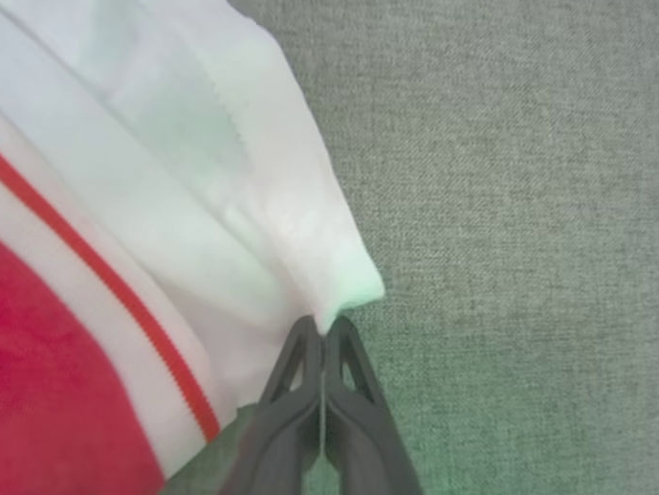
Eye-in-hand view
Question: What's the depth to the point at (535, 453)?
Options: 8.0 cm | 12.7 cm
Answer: 12.7 cm

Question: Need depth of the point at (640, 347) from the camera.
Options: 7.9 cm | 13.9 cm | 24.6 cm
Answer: 13.9 cm

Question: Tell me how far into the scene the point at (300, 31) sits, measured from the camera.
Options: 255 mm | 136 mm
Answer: 136 mm

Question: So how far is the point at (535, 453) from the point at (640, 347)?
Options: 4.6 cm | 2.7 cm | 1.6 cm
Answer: 4.6 cm

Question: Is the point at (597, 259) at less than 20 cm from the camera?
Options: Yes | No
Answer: Yes

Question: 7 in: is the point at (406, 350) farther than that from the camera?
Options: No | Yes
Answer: No

